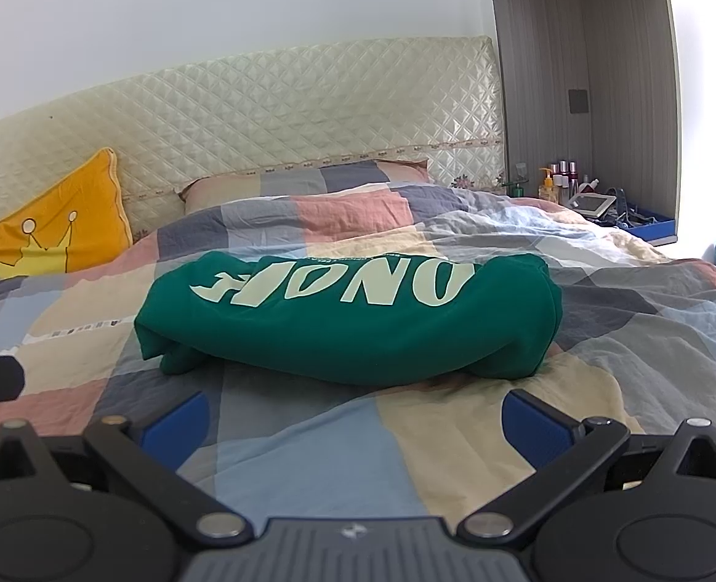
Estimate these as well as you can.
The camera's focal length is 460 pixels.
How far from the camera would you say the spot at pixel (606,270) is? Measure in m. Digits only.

0.640

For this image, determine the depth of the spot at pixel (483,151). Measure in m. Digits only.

1.365

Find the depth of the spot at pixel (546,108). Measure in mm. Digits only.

1385

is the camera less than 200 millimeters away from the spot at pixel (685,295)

No.

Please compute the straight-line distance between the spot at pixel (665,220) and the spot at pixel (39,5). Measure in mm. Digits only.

2099

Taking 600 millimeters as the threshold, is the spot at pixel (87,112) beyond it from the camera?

Yes.

